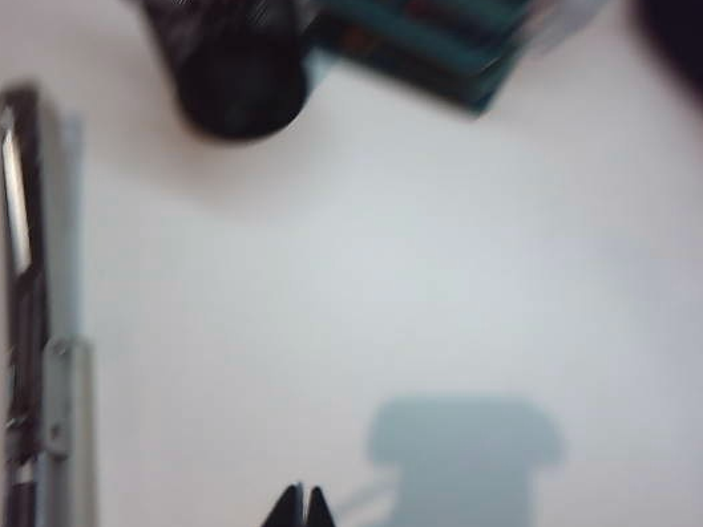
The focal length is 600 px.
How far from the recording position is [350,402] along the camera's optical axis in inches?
11.90

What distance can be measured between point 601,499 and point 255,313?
0.191 meters

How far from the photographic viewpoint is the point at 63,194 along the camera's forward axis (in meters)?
0.348

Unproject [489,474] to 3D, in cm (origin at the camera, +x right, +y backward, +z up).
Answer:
(6.6, -28.6, -10.0)

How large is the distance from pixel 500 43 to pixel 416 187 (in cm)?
9.3

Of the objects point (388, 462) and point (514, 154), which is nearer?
point (388, 462)

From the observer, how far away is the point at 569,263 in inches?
12.73

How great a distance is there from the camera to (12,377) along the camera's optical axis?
28.6 cm

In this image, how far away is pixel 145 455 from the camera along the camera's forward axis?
29.8 cm

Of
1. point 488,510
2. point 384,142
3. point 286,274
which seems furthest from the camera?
point 384,142

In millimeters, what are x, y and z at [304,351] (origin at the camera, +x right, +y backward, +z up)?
(-24, -314, -46)

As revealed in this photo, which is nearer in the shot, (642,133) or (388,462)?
(388,462)

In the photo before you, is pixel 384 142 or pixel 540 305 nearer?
pixel 540 305

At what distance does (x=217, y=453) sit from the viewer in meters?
0.297

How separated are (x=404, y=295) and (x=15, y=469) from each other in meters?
0.199

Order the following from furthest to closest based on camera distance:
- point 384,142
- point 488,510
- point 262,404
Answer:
point 384,142
point 262,404
point 488,510

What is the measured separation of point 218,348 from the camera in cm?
31.7

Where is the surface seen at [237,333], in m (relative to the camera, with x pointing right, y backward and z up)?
(-0.060, -0.319, -0.037)

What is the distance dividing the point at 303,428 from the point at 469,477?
0.083 metres

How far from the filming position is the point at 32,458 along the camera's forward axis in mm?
272

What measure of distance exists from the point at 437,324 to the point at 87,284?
0.630ft

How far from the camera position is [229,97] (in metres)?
0.338

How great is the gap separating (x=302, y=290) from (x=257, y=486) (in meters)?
0.101
